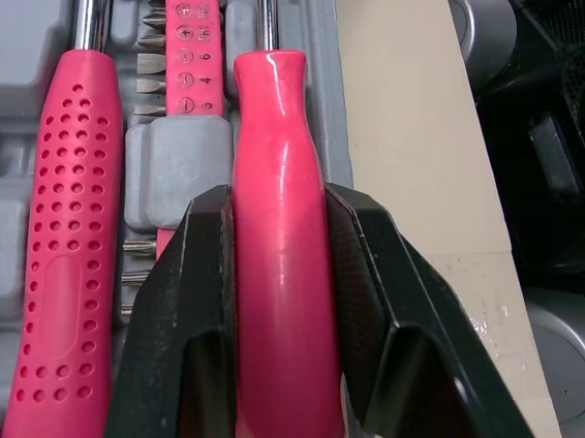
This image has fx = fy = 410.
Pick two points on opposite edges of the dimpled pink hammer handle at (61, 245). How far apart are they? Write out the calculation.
Physical size ≈ 2.0 cm
Endpoints: (28, 241), (114, 252)
Apparent size = √((114 − 28)² + (252 − 241)²) = 87 px
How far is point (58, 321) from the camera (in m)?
0.089
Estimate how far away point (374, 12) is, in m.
0.146
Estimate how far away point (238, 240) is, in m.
0.084
